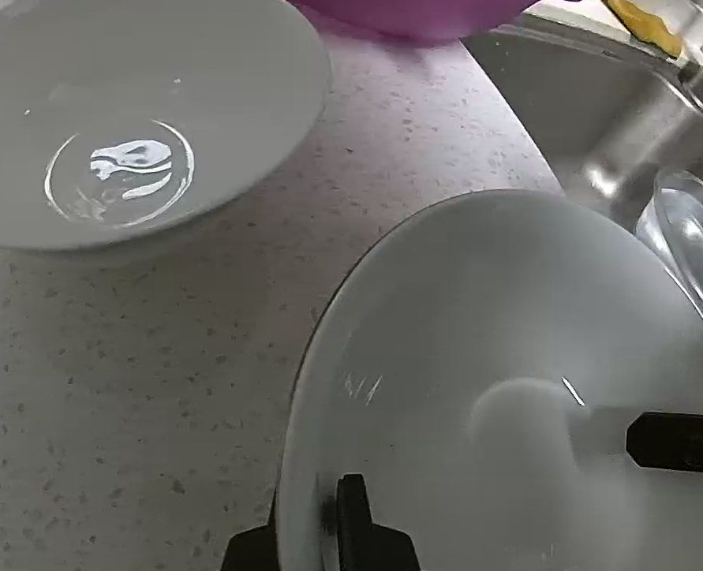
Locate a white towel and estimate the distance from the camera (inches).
The camera can't see the white towel from here.

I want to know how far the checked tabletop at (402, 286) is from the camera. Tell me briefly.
I'd need a view that shows the checked tabletop, and this one doesn't.

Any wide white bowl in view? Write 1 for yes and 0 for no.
1

